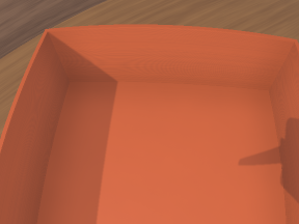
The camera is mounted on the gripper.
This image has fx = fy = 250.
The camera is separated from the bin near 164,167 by 22.4 centimetres.
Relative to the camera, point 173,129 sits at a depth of 24.4 centimetres.
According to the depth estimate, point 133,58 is 24.6 centimetres from the camera.
